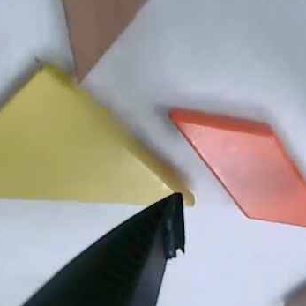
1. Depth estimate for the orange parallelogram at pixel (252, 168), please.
From the look of it, the orange parallelogram at pixel (252, 168) is 153 mm from the camera.
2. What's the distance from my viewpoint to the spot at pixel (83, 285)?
The image puts the spot at pixel (83, 285) at a depth of 92 mm.
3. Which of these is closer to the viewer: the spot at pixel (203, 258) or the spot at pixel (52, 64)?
Of the two, the spot at pixel (203, 258) and the spot at pixel (52, 64), the one nearest the camera is the spot at pixel (52, 64).
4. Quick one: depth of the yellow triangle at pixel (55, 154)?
Seen from the camera, the yellow triangle at pixel (55, 154) lies at a depth of 149 mm.
